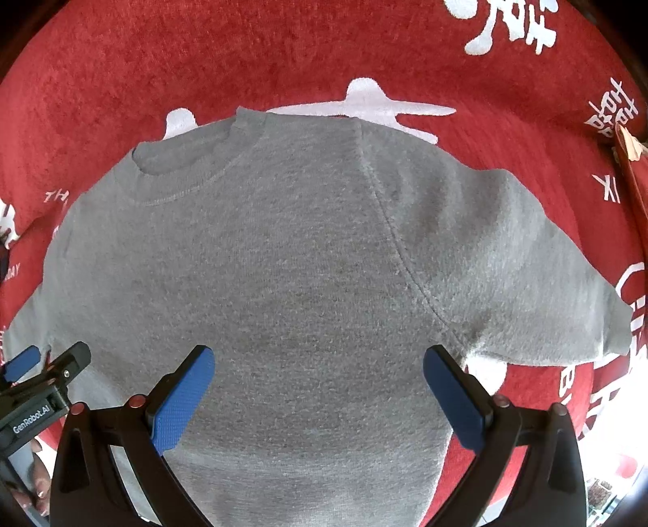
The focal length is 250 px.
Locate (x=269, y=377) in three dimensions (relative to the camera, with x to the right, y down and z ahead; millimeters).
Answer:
(-33, 68, 151)

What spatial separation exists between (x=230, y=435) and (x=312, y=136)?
241mm

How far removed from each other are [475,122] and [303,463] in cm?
36.0

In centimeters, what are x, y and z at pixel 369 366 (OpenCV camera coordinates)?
(3.2, 5.9, 15.0)

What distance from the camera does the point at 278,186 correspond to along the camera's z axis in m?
0.18

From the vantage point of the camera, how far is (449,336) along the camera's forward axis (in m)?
0.15

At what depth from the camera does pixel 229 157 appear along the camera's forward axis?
0.620 ft

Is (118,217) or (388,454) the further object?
(118,217)

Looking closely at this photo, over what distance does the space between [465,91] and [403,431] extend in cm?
34.9

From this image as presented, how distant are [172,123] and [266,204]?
0.16 metres

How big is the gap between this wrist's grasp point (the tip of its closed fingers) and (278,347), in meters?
0.04

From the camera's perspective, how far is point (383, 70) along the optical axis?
20.1 cm

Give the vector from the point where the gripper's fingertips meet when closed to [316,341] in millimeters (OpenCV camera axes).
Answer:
(-3, 7, 26)

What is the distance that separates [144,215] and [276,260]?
140 millimetres

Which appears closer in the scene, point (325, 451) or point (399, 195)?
point (325, 451)

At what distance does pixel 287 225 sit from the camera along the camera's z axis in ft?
0.57

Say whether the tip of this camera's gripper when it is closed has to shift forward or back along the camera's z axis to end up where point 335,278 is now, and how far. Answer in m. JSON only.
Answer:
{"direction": "forward", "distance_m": 0.034}

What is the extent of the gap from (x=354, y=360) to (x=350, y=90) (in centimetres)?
24.8

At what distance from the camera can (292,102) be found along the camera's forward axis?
0.20 m

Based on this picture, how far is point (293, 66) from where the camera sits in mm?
186

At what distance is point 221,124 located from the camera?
0.20 m

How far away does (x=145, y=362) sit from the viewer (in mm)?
157

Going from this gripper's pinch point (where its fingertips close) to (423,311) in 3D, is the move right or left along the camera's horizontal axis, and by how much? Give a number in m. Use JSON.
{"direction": "right", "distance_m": 0.068}

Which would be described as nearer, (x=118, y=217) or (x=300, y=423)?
(x=300, y=423)

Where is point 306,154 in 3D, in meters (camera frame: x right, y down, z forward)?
(-0.011, -0.096, 0.184)
